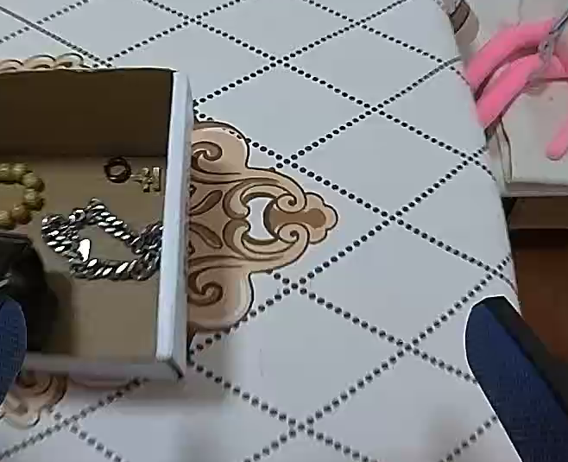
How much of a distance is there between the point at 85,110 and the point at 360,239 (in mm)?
147

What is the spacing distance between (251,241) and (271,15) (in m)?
0.150

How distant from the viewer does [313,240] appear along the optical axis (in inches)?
10.40

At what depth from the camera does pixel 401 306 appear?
0.256 metres

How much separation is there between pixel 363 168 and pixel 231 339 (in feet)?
0.372

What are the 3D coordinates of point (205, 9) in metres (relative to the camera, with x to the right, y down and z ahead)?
(-0.049, -0.139, 0.313)

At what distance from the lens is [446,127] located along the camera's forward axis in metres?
0.296

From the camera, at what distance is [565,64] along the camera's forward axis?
64.3 centimetres

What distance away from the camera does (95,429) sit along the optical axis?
8.63 inches

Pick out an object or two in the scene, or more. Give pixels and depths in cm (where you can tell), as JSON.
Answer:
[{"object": "table", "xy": [336, 115], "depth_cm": 29.2}, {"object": "small ring", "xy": [117, 168]}, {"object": "silver chain", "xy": [103, 240]}]

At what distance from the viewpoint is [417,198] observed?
27.8cm

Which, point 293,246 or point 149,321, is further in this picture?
point 293,246

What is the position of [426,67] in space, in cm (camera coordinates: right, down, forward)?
(9.0, -9.9, 31.1)

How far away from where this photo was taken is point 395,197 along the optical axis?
27.7cm

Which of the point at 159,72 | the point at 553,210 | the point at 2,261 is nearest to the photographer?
the point at 2,261

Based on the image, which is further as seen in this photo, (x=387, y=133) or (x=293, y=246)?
(x=387, y=133)

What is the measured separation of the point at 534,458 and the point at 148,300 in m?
0.193

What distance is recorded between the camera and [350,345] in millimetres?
246
